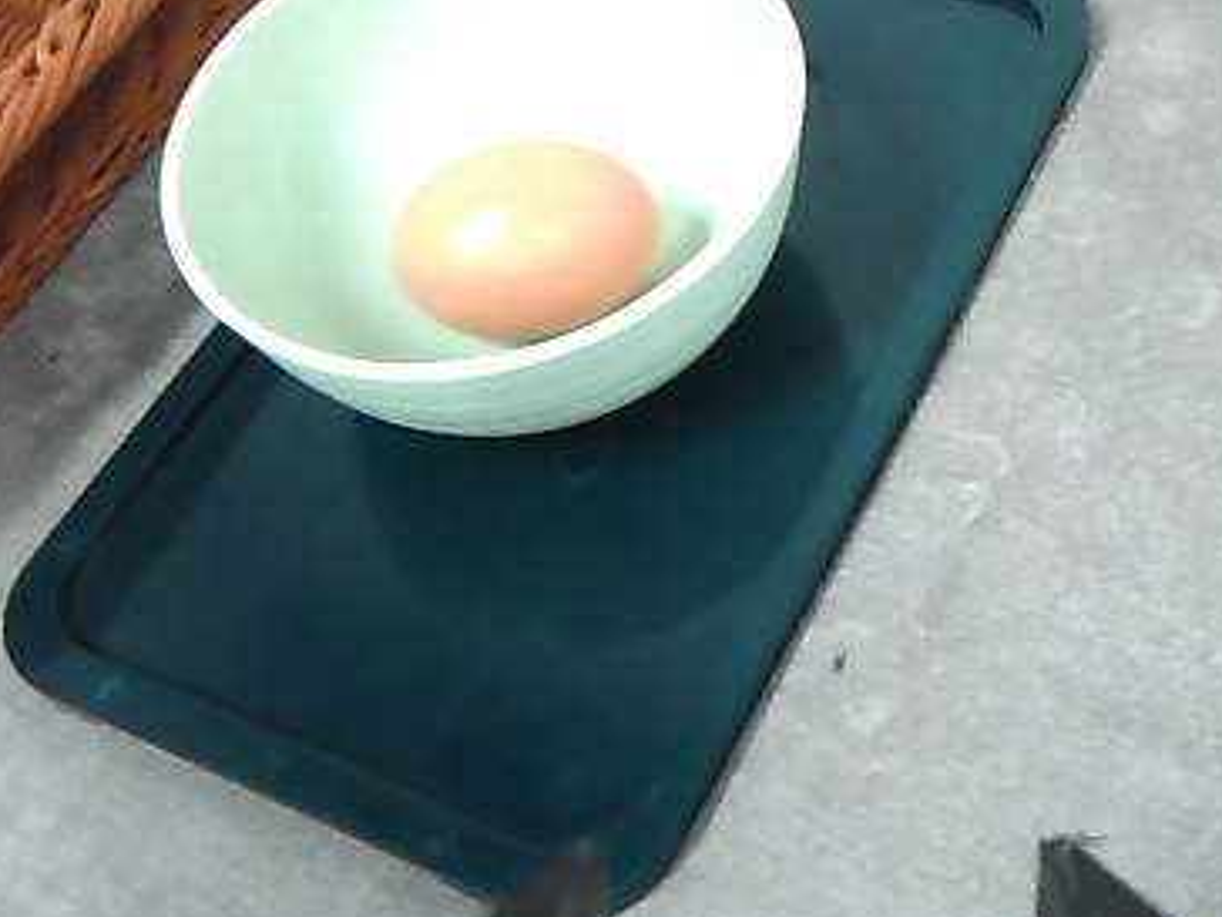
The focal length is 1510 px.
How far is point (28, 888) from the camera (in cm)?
30.6
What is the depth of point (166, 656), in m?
0.32
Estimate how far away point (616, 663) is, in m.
0.31
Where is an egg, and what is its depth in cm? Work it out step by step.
Position in the image: (522, 240)
Edge pixels: (394, 241), (659, 241)
Size in the image = 659 - 394 = 265 px
Actual size ~ 5.8 cm
Depth = focal length * actual size / size in the image = 1510 * 5.8 / 265 = 33.0 cm
